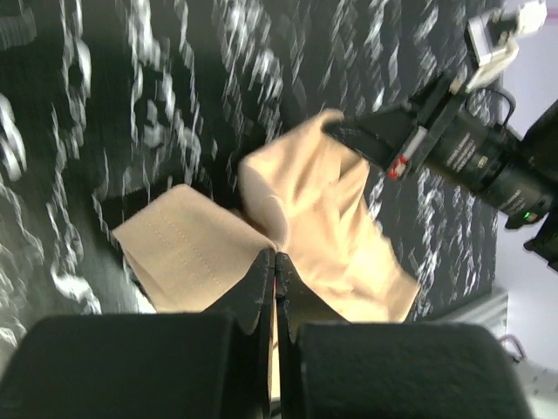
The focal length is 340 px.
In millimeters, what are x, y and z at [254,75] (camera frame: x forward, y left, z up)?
(369, 28, 149)

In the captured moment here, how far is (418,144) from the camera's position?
0.29 metres

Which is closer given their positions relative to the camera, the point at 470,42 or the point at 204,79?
the point at 470,42

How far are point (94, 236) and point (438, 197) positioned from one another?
1.740ft

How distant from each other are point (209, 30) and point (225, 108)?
7.6cm

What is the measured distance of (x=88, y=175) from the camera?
0.29 meters

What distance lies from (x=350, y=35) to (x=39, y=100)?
36.3cm

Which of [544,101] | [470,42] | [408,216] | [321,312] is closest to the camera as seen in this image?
[321,312]

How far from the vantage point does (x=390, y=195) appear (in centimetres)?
51.6

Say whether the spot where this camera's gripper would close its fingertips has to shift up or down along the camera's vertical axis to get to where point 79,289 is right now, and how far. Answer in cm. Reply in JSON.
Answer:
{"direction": "down", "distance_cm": 4.7}

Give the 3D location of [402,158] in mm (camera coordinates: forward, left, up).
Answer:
(302, -109, 48)

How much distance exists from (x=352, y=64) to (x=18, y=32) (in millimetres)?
358

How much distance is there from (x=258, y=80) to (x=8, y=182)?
249 millimetres

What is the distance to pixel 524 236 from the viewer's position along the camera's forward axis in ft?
2.42

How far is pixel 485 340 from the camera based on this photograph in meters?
0.03

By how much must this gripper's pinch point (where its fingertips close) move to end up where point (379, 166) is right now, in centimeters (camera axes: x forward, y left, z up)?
(16.9, -9.5, 6.3)

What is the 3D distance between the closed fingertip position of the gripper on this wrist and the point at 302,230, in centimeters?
22.1

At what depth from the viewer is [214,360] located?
3.9cm

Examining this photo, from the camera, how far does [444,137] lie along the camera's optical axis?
28.6cm

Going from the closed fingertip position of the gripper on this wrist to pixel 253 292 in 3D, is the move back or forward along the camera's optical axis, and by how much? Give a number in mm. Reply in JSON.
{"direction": "back", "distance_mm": 56}

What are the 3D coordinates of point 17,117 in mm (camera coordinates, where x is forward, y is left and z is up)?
(257, 201, 73)

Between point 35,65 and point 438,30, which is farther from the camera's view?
point 438,30

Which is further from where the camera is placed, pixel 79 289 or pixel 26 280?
pixel 79 289

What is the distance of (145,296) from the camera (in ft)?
1.06

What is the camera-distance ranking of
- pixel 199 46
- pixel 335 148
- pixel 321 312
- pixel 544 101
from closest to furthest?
pixel 321 312 → pixel 199 46 → pixel 335 148 → pixel 544 101

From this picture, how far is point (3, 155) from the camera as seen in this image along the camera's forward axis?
25.4 cm

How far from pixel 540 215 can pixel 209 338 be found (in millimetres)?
328
